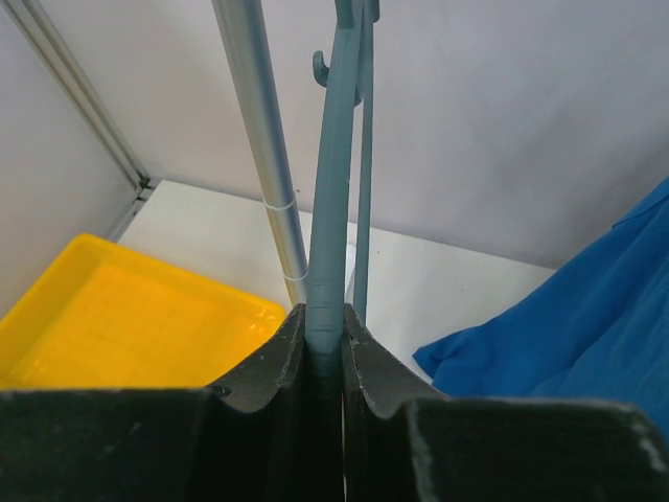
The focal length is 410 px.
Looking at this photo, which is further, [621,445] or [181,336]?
[181,336]

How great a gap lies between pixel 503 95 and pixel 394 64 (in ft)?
0.40

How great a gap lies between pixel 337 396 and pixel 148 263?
0.58 metres

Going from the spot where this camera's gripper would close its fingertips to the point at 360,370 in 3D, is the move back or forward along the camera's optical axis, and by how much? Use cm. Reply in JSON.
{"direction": "back", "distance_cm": 6.3}

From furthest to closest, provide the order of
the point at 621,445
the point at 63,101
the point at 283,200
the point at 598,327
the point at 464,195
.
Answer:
1. the point at 63,101
2. the point at 464,195
3. the point at 598,327
4. the point at 283,200
5. the point at 621,445

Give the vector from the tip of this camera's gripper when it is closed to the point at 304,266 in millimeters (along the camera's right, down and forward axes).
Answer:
(-21, -10, 193)

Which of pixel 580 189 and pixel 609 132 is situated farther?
pixel 580 189

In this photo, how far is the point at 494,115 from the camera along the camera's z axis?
45.9 centimetres

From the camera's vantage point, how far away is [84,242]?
63.4 cm

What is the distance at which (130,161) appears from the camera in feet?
2.50

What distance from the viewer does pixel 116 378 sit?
572mm

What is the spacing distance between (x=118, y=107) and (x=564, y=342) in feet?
2.31

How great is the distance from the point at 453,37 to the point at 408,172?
7.76 inches

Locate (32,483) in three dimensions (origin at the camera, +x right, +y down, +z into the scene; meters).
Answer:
(-0.022, 0.017, 0.029)

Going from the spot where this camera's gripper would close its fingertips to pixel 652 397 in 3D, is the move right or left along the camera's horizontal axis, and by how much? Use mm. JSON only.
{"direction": "right", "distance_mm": 162}

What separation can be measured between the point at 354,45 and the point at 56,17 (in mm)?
596

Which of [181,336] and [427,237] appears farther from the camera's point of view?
[427,237]

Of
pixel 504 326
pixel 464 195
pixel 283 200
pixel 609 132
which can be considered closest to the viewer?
pixel 283 200

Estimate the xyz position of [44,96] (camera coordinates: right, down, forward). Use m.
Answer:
(-0.424, -0.231, 0.592)

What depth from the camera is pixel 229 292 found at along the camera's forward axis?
0.57 metres

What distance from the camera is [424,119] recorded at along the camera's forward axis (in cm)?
49.3

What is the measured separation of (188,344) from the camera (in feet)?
1.95

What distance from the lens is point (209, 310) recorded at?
62.0cm

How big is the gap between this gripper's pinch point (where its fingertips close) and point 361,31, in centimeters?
10.9

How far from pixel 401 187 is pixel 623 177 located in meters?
0.27

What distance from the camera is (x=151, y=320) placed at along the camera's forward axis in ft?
2.02

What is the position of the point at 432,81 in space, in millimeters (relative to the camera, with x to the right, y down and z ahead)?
(108, -190, 447)
